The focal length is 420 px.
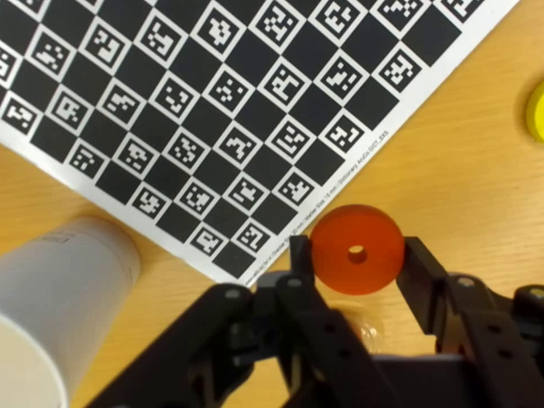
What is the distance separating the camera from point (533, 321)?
0.112 meters

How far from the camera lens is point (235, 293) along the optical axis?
11.7 cm

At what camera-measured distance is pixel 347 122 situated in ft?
0.696

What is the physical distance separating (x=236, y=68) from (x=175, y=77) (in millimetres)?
31

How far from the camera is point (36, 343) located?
16.1cm

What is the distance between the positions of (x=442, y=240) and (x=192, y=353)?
0.188m

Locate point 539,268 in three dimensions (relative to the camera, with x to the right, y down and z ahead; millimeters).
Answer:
(156, 38, 240)

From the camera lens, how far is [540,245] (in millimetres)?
235

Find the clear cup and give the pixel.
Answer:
(367, 334)

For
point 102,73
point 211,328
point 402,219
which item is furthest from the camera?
point 402,219

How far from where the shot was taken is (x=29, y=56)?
210 mm

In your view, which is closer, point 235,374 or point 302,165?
point 235,374

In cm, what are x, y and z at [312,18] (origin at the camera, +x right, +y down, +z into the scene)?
(1.9, -8.6, 19.3)

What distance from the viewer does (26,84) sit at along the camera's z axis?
8.50 inches

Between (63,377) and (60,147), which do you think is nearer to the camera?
(63,377)

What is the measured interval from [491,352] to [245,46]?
0.167 metres

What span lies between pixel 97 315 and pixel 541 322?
0.187m

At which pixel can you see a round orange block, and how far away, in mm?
[357,230], 154 mm

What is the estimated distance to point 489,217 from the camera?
0.759 ft
